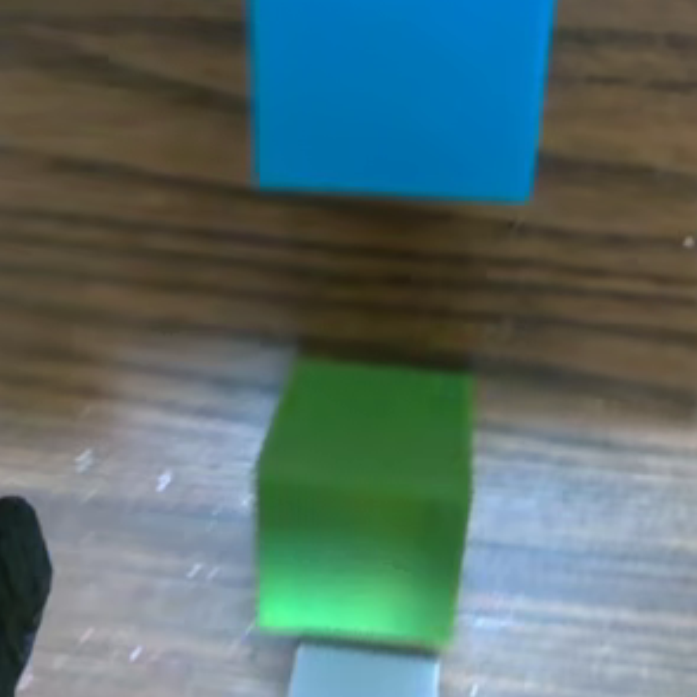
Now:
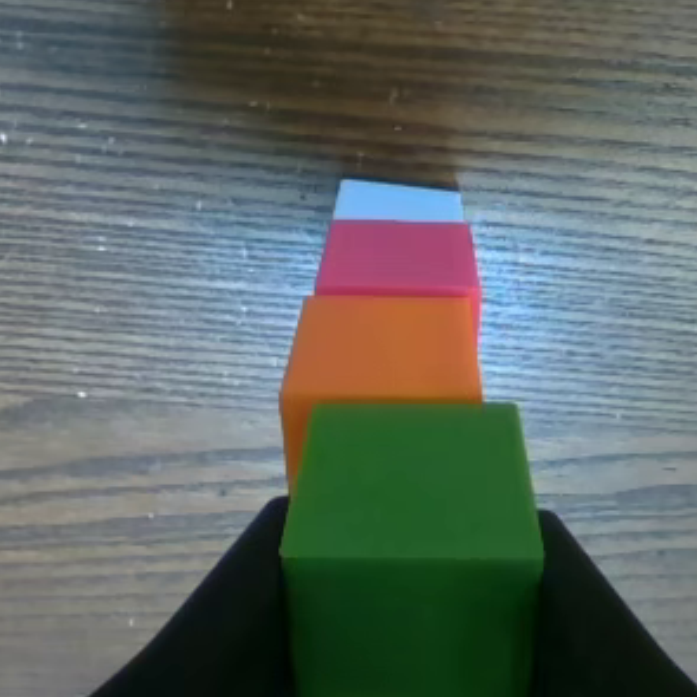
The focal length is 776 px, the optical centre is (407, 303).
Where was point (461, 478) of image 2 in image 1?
moved
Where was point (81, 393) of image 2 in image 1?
out of view
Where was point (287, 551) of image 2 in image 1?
on the gripper
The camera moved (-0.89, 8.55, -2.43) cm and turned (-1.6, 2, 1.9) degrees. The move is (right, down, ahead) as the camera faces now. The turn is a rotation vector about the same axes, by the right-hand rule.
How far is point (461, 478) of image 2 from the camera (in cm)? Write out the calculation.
Same point in image 1: it moved, so can't triangulate
Estimated depth ≈ 8.2 cm
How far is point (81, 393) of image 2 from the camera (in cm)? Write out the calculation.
Same point in image 1: out of view, so can't triangulate
Estimated depth ≈ 19.4 cm
